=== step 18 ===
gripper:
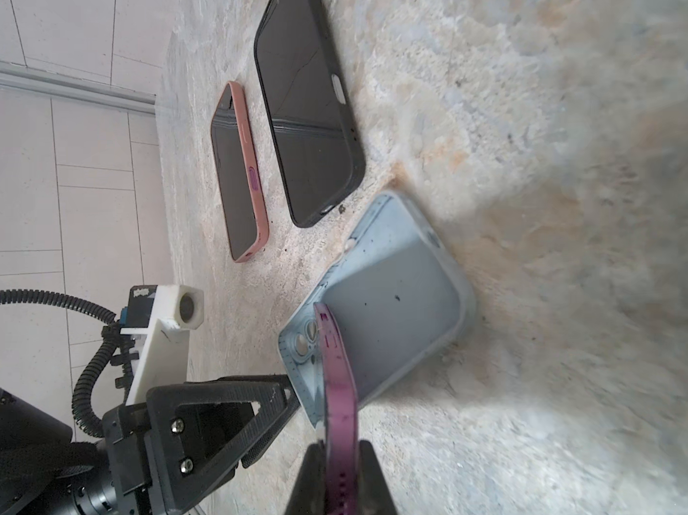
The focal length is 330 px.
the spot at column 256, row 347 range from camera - 12 inches
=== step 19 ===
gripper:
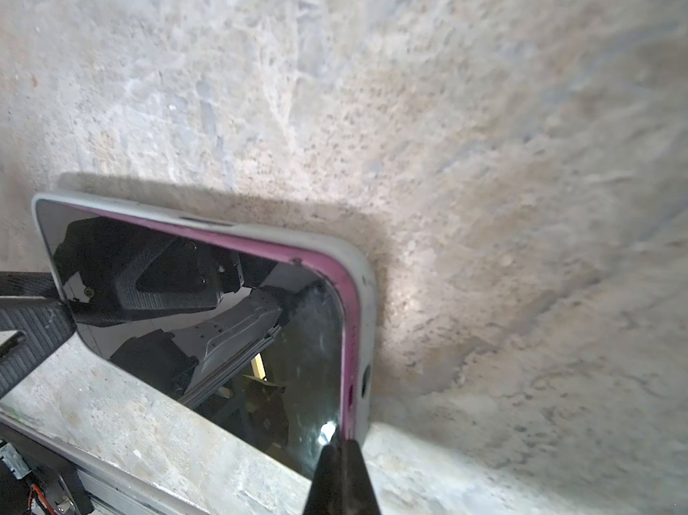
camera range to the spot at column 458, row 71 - 3 inches
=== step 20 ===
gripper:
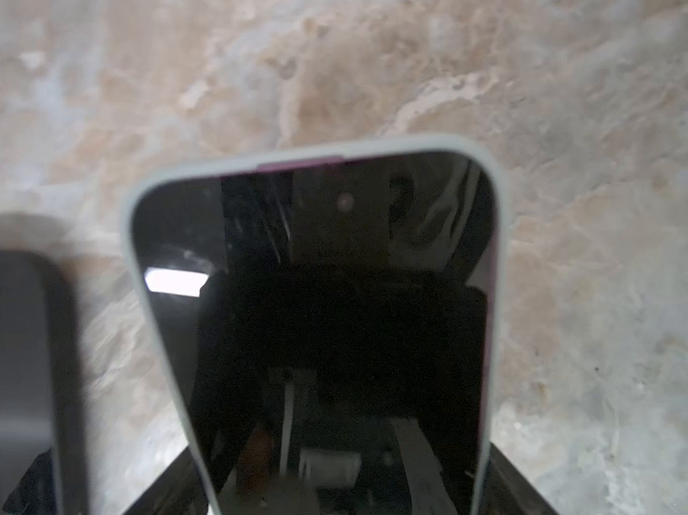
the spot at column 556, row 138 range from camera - 4 inches
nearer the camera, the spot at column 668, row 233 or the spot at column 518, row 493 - The spot at column 518, row 493
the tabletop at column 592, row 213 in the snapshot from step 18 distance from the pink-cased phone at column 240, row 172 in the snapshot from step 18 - 10 inches
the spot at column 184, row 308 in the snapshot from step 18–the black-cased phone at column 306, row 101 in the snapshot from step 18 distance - 6 inches
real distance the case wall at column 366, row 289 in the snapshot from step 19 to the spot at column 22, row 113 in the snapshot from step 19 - 6 inches
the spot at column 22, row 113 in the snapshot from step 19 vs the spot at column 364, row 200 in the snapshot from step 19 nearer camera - The spot at column 364, row 200 in the snapshot from step 19
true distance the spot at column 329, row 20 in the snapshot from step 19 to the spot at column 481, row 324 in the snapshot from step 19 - 3 inches
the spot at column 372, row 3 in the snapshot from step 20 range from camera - 4 inches
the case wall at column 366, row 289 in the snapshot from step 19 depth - 3 inches
